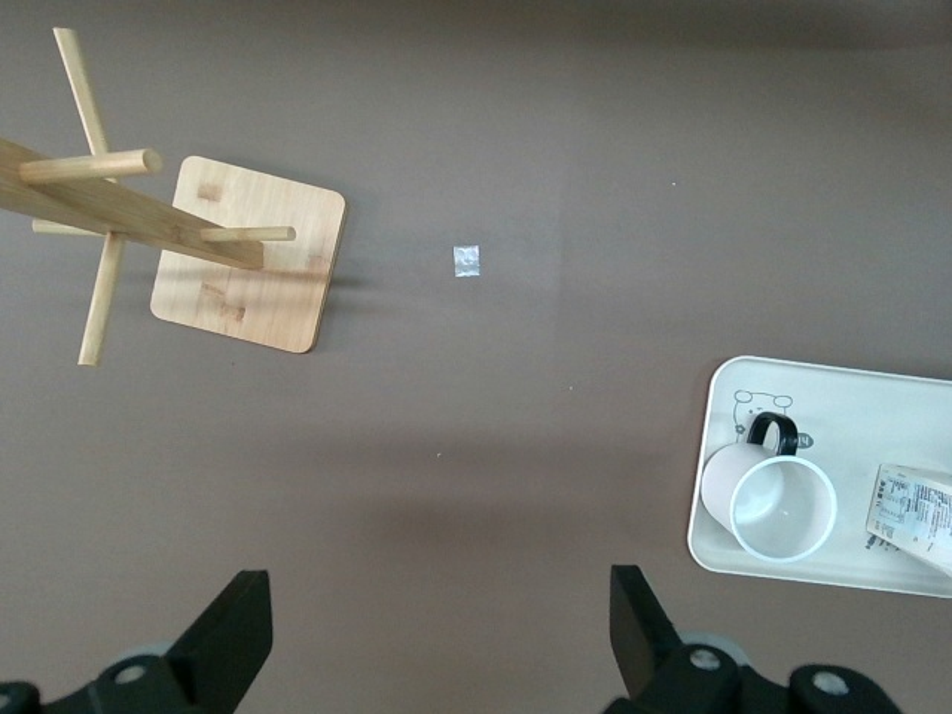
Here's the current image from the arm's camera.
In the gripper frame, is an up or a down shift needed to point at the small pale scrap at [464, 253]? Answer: Up.
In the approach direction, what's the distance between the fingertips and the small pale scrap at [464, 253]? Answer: Approx. 16.2 inches.
